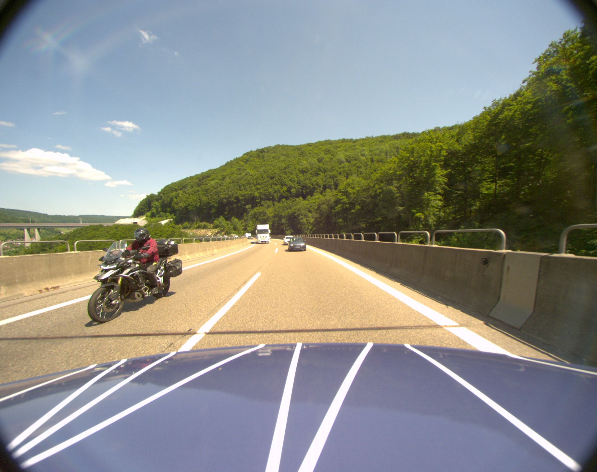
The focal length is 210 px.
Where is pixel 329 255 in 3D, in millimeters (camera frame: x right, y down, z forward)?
(2148, 1211, 15172)

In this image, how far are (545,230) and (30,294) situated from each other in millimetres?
57727

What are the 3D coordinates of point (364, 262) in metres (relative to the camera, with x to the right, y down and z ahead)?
(3.11, 1.18, 10.12)

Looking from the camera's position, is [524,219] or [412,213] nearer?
[524,219]

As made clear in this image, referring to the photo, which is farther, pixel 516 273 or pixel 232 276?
pixel 232 276

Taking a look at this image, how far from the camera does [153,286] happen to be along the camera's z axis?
4813 millimetres

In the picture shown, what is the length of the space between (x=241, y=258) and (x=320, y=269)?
946 cm

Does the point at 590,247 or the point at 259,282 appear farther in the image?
the point at 590,247

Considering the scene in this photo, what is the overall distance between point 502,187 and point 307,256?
6727cm

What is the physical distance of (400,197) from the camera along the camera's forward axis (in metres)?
63.8

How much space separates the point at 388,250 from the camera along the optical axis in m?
8.01

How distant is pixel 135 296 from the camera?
175 inches

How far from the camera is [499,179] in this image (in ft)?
175

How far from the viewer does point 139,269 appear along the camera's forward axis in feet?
15.5

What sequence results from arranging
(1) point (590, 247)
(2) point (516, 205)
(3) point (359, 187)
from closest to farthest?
(1) point (590, 247)
(2) point (516, 205)
(3) point (359, 187)

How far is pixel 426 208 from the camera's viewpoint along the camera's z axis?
50202 millimetres

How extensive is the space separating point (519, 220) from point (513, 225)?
5.32 meters

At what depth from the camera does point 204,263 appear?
13.6m

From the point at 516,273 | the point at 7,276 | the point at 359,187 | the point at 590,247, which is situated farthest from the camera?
the point at 359,187

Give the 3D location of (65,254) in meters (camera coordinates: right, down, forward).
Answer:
(-8.00, 0.54, 7.15)

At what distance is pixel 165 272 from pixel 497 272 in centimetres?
692

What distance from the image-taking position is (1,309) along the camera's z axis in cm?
528

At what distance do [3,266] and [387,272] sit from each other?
11245 mm
